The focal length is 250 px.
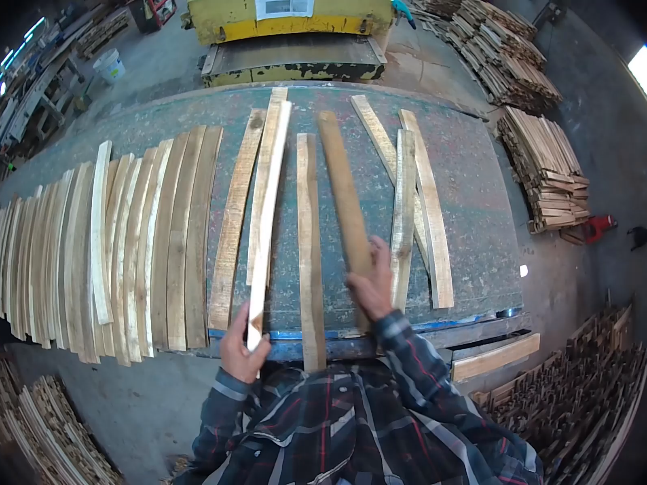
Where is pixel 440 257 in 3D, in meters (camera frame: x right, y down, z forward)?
(0.267, 0.033, 0.522)

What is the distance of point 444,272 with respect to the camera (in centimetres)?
51.3

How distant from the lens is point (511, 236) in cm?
61.2

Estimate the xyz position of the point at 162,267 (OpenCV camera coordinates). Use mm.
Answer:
(-359, 53, 473)

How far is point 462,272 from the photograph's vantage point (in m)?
0.566

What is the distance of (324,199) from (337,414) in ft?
1.447

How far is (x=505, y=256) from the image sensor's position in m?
0.593

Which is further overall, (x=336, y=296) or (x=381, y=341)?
(x=336, y=296)

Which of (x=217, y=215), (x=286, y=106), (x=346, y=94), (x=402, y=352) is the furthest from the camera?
(x=346, y=94)

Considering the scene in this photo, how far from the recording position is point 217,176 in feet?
1.836

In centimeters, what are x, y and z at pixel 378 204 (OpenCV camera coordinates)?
(13.0, -9.2, 58.1)

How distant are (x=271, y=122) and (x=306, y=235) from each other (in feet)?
1.020

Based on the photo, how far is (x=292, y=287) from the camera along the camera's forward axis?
519 mm

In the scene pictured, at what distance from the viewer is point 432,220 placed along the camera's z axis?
21.26 inches

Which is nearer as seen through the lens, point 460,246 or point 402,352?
point 402,352

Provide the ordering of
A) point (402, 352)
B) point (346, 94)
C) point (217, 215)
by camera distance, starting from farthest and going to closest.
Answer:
point (346, 94) > point (217, 215) > point (402, 352)

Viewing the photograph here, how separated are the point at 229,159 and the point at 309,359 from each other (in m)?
0.502

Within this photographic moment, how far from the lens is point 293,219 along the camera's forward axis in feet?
1.822

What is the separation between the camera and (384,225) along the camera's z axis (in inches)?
22.55

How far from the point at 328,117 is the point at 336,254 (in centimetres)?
36.1

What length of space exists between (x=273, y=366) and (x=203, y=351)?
0.183m

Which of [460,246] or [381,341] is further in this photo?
[460,246]

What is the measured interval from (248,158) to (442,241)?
0.496 meters
